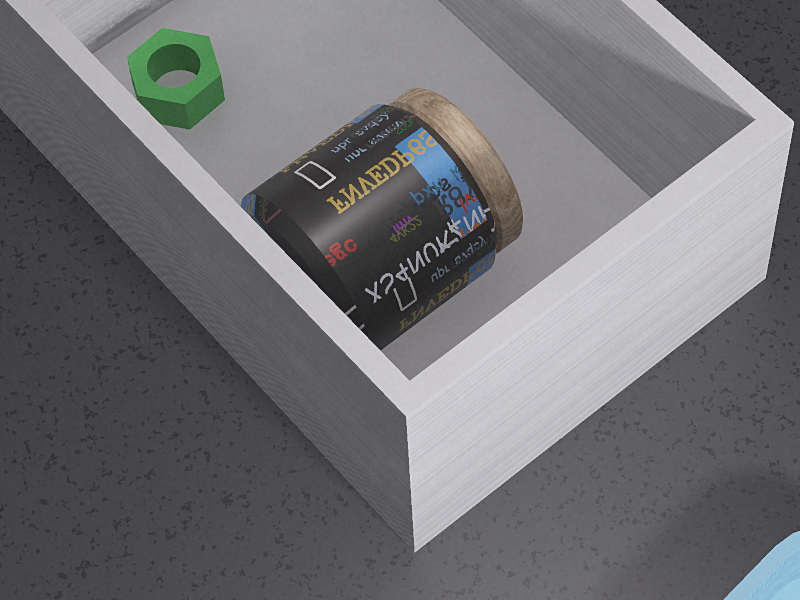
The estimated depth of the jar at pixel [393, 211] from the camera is 101.7 cm.
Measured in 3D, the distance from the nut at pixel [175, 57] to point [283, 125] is 6.0 cm.
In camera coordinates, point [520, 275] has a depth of 109.5 cm.
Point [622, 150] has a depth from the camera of 110.8 cm.
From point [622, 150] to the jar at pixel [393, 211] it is 13.8 cm.
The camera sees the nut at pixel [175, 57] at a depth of 114.8 cm.
